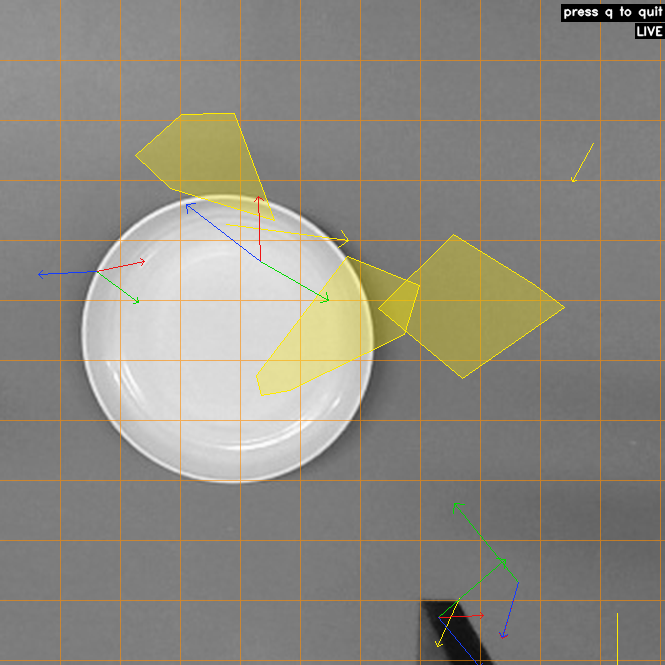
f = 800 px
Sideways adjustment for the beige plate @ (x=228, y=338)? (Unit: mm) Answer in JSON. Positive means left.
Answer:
{"left_mm": -4}
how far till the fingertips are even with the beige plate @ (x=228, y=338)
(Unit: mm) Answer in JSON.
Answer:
{"answer_mm": 402}
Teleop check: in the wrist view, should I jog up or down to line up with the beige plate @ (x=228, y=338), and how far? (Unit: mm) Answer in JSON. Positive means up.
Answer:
{"up_mm": 5}
